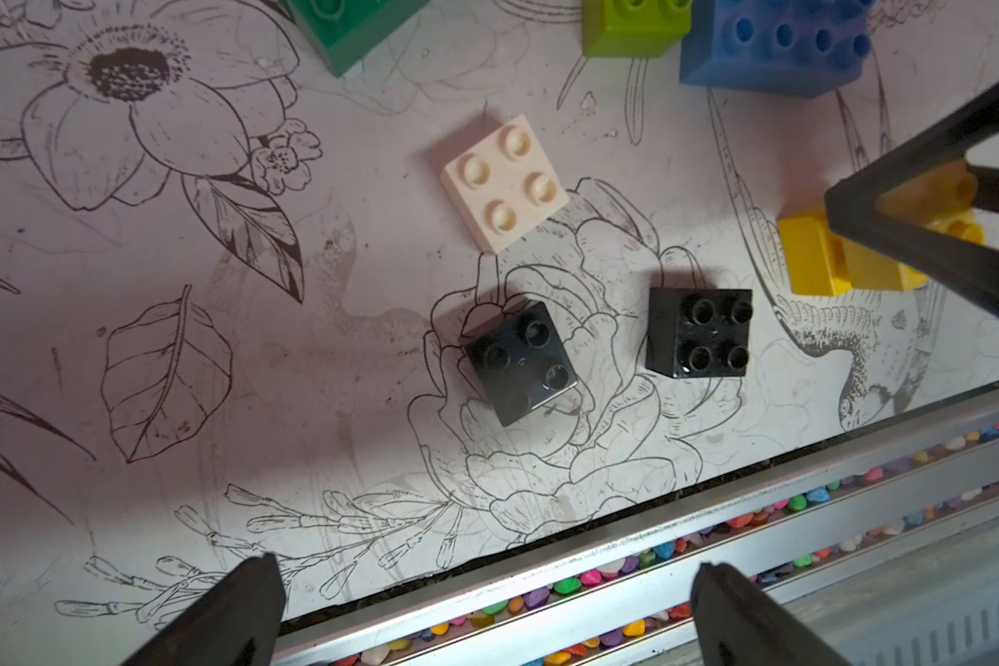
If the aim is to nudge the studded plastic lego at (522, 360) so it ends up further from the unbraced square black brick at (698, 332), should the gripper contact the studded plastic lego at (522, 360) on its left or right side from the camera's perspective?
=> right
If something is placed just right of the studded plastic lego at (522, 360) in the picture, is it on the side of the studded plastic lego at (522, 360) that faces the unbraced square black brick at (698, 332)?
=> yes
